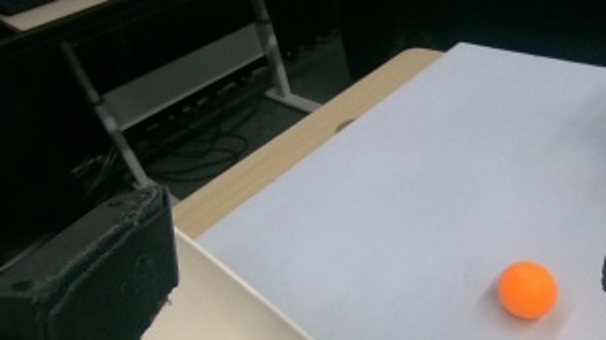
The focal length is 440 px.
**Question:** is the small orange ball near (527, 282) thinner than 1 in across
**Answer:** Nope

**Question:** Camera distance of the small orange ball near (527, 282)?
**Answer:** About 310 mm

